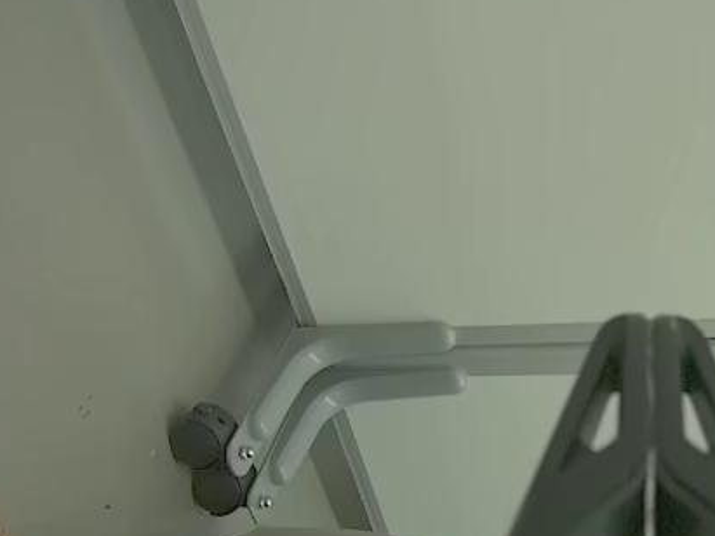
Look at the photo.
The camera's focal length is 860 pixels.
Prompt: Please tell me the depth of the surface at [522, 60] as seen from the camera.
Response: Seen from the camera, the surface at [522, 60] lies at a depth of 764 mm.

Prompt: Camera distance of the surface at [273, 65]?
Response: The camera sees the surface at [273, 65] at a depth of 847 mm.

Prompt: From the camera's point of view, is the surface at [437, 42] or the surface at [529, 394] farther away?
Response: Between the surface at [437, 42] and the surface at [529, 394], the one that lies farther from the camera is the surface at [529, 394].

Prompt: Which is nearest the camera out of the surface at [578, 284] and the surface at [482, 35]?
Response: Comparing how far the surface at [578, 284] and the surface at [482, 35] are from the camera, the nearer is the surface at [482, 35].

